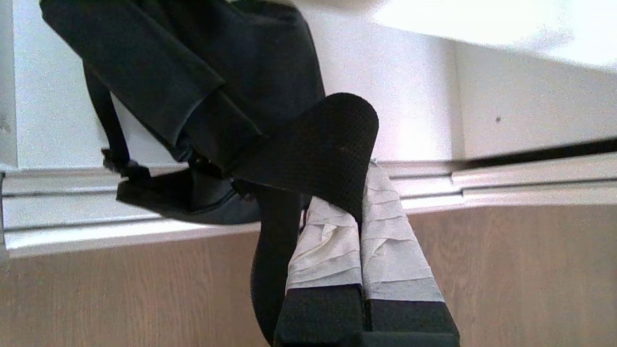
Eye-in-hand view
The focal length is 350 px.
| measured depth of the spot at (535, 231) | 100 cm |
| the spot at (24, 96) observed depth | 41 cm |
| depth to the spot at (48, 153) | 42 cm |
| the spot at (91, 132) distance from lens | 44 cm |
